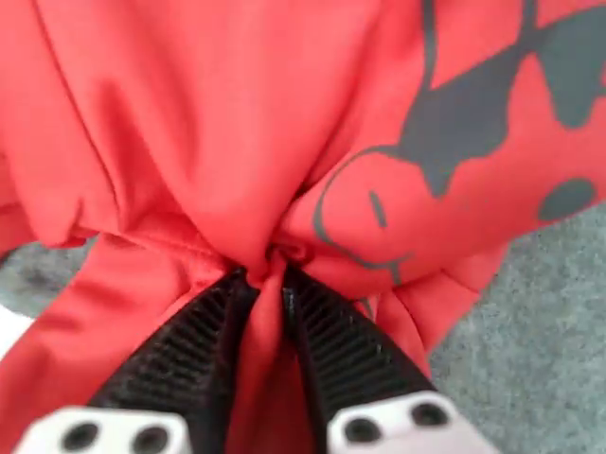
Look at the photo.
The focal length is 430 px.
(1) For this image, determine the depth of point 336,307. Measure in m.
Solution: about 0.107 m
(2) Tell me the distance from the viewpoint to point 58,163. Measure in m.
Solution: about 0.112 m
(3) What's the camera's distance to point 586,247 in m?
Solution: about 0.136 m
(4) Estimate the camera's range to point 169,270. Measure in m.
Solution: about 0.122 m
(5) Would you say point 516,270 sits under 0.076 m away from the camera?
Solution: no
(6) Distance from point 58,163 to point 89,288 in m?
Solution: about 0.035 m
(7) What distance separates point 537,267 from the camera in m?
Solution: about 0.136 m
